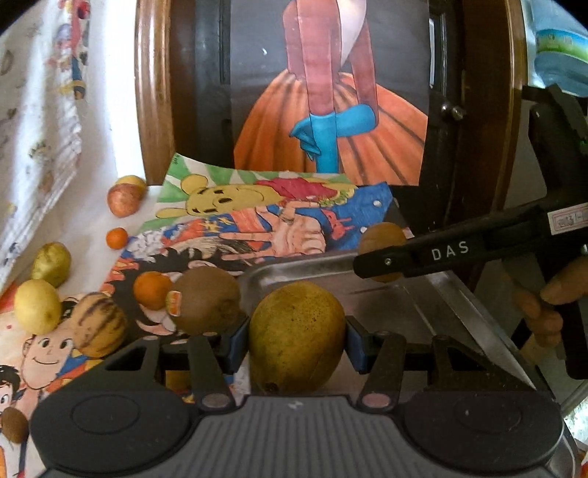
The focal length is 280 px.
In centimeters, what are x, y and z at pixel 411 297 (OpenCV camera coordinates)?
(10.6, 4.0, 23.4)

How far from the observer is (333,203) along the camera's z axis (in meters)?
0.348

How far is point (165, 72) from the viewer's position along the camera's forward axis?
39.9 cm

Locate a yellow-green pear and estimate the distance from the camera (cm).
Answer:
(298, 335), 11.3 cm

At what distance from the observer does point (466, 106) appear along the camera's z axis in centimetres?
66.6

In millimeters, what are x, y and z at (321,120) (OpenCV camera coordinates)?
(71, -375, 694)

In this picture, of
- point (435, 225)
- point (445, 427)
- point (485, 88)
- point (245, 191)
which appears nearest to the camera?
point (445, 427)

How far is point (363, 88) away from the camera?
2.147ft

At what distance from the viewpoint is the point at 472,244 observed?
0.113 metres

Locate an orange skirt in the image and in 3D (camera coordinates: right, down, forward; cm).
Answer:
[361, 154], at (19.6, -29.9, 76.1)

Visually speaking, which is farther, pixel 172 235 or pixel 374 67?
pixel 374 67

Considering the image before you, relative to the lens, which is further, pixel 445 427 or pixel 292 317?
pixel 292 317

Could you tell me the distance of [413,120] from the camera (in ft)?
2.356

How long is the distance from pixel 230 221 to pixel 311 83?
20.86 inches

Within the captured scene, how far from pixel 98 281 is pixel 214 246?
0.152 metres

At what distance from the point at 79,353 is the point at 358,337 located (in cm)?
22.5

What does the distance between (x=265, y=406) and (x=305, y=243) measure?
0.261 meters

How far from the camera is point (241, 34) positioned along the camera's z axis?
1.748ft

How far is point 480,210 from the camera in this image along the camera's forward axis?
69.6 cm
